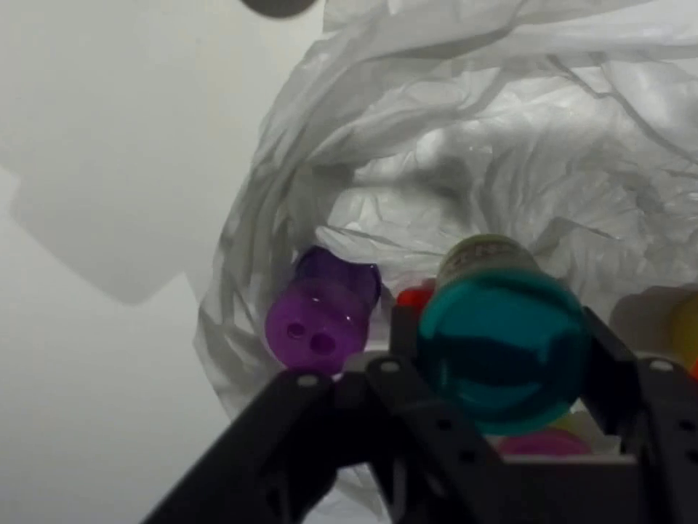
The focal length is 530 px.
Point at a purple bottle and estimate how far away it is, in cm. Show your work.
Pixel: (317, 322)
Edges: (276, 298), (368, 328)
Size in pixels = √((368 − 276)² + (328 − 298)²) = 97 px
Actual size ≈ 4.2 cm
Distance from the camera = focal length × actual size / size in pixels = 530 × 4.2 / 97 = 22.9 cm
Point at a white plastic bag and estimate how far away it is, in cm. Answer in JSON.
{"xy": [601, 128], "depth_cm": 22.7}
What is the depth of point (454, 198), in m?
0.250
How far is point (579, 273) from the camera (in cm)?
25.5
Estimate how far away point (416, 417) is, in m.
0.098
